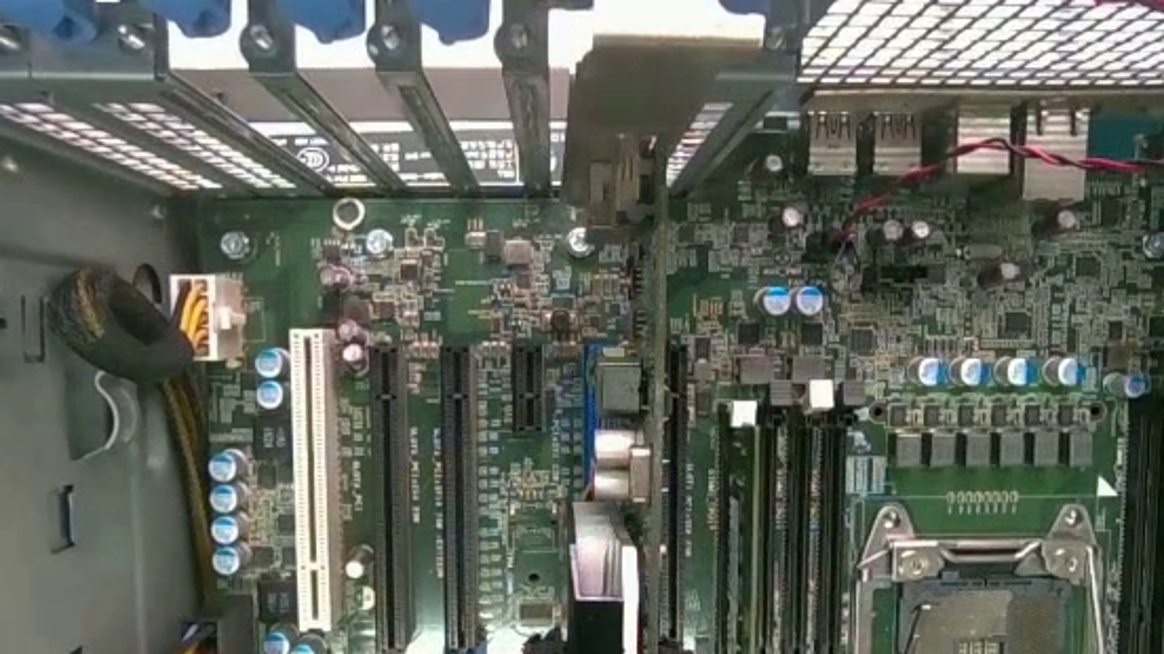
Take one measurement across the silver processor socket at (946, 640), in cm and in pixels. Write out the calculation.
Actual size ≈ 7.7 cm
Edge pixels: (855, 640), (1103, 640)
Apparent size = 1103 - 855 = 248 px
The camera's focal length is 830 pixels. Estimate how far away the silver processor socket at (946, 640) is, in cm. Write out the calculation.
Depth = focal length · actual size / apparent size = 830 · 7.7 / 248 = 25.8 cm
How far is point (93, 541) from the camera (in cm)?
19.9
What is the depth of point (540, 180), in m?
0.224
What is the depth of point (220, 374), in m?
0.243
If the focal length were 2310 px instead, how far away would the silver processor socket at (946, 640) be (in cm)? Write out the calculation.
Depth = focal length · actual size / apparent size = 2310 · 7.7 / 248 = 71.7 cm
